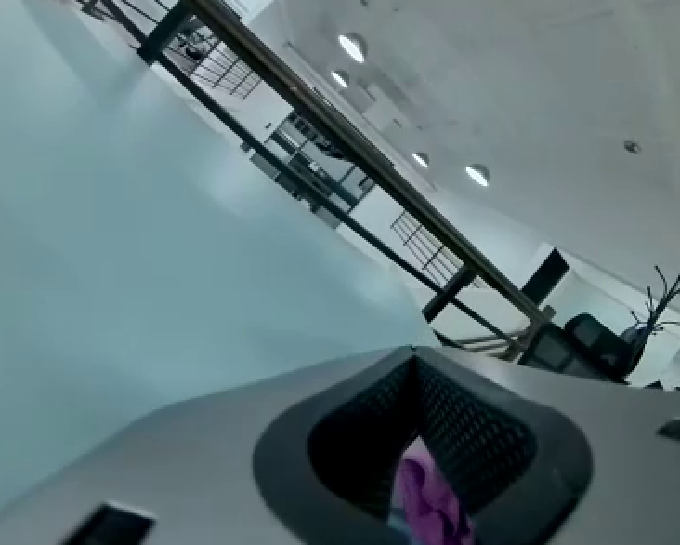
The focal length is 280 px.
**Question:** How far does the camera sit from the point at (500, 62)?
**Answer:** 250 cm

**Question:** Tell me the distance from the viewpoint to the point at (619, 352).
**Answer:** 94 cm

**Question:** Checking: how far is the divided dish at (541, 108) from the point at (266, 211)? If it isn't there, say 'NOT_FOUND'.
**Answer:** NOT_FOUND

